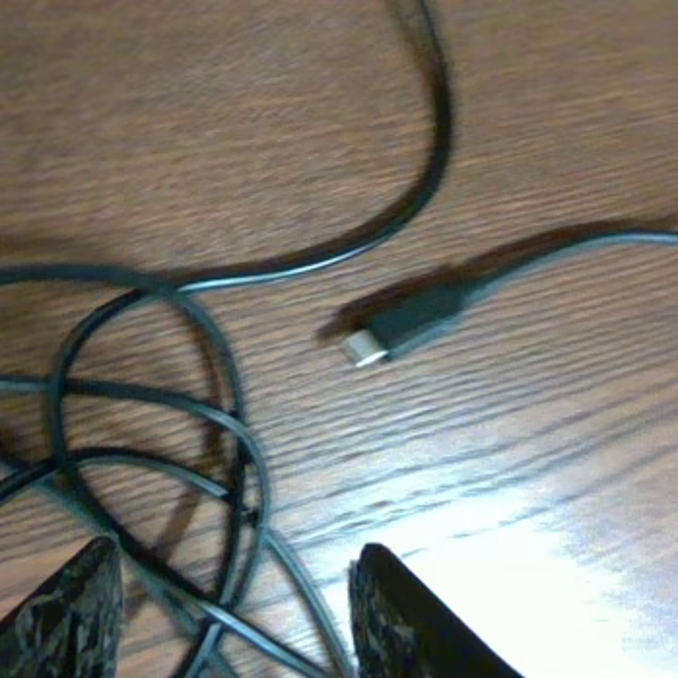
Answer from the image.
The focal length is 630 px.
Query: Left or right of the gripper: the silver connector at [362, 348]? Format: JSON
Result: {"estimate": "right"}
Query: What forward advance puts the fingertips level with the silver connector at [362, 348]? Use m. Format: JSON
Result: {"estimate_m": 0.062}
